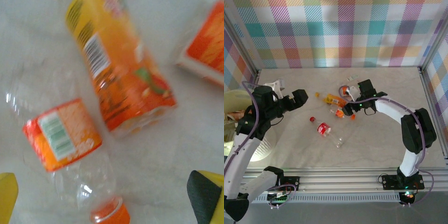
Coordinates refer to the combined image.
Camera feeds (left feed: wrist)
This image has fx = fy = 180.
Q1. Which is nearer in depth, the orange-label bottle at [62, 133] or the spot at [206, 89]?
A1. the orange-label bottle at [62, 133]

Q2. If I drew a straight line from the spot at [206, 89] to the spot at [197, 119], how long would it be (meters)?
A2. 0.033 m

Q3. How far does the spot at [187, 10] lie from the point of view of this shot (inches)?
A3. 8.5 in

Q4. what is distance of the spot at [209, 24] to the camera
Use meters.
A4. 0.141 m

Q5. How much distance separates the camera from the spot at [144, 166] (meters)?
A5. 0.179 m

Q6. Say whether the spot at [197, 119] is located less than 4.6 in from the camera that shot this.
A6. no

